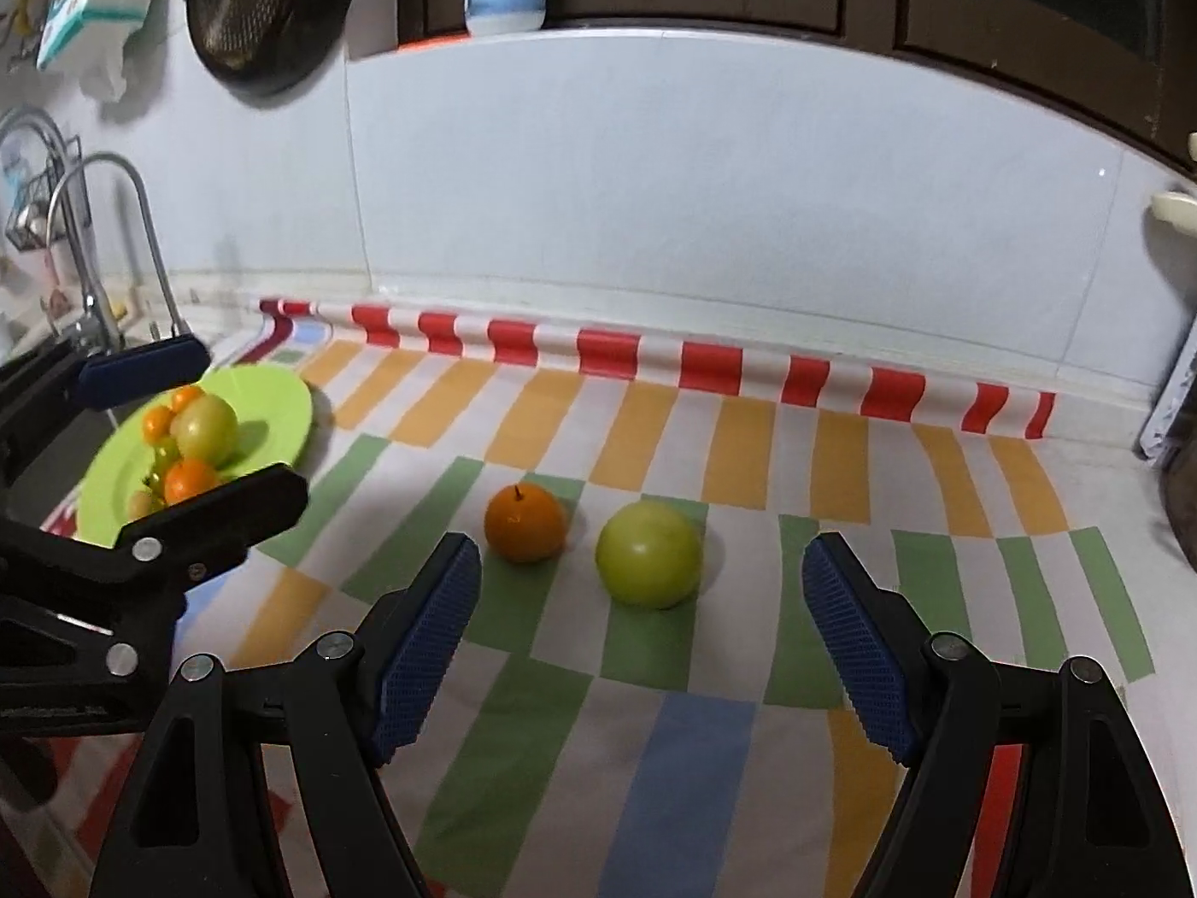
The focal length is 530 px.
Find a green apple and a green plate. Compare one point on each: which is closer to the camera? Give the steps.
Green apple: pixel (649, 554), depth: about 21.6 cm
Green plate: pixel (275, 405), depth: about 32.7 cm
Comparison: 21.6 < 32.7
Answer: green apple
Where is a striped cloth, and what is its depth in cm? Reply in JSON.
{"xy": [685, 747], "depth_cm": 17.5}
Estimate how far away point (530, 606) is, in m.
0.229
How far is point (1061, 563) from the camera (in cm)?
23.1
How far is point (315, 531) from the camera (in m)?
0.250
